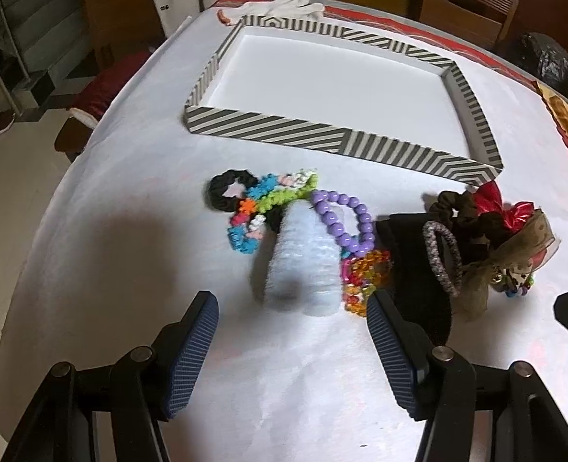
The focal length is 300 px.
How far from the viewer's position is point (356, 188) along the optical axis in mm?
258

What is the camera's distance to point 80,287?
0.197 meters

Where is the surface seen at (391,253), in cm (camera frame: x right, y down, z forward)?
(8.1, 1.7, 21.0)

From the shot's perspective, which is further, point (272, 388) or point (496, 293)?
point (496, 293)

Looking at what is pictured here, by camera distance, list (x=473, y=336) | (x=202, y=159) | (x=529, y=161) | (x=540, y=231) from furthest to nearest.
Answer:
(x=529, y=161), (x=202, y=159), (x=473, y=336), (x=540, y=231)

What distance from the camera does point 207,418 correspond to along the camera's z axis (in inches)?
6.57

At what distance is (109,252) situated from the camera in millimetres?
213

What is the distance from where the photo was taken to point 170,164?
254mm

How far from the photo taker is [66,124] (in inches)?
28.38

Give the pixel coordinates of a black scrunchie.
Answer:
[228,191]

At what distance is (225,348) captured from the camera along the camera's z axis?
190 mm

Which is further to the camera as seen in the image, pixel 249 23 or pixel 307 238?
pixel 249 23

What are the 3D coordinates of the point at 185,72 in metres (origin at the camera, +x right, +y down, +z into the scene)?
(-0.127, -0.200, 0.321)

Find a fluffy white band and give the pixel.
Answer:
[305,263]

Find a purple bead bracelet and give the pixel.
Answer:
(343, 219)

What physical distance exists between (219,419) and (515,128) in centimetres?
54.7

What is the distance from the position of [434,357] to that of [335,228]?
5.22 inches

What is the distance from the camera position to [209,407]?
0.171 m

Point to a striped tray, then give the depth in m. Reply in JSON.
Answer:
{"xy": [331, 138], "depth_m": 0.253}

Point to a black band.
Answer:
(417, 272)

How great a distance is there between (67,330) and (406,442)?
0.276m

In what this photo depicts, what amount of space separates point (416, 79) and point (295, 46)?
18.2cm
